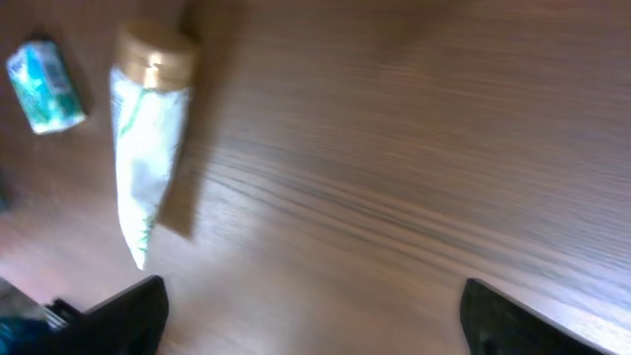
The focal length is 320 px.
| lateral correction for the teal tissue pack | left |
| tool-frame up/down offset to the teal tissue pack | up 33 mm |
